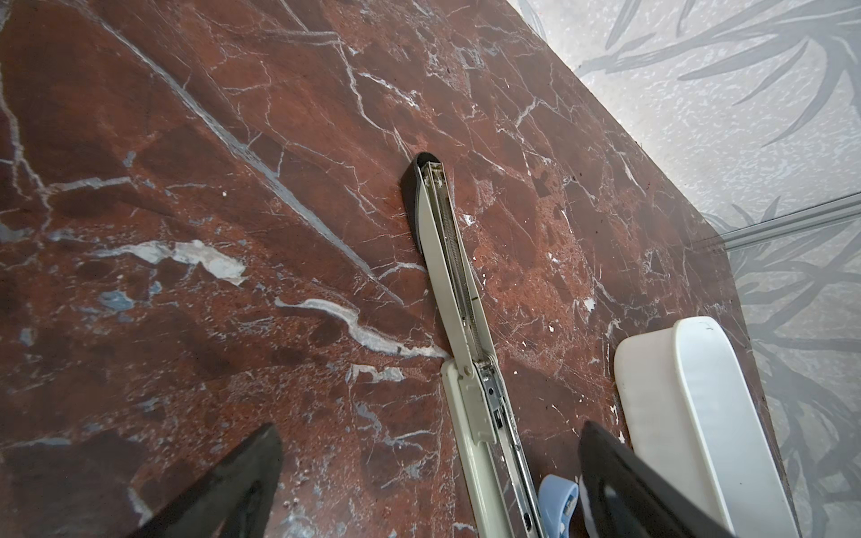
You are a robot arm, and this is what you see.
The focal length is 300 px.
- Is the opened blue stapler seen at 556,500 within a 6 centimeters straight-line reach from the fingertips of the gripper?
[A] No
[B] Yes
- [A]
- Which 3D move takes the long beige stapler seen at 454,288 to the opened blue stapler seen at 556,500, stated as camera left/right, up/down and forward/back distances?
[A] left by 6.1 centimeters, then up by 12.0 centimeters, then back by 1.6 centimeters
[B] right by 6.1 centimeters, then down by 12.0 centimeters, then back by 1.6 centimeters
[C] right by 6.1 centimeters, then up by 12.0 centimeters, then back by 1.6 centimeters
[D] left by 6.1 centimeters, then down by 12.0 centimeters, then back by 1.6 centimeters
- [B]
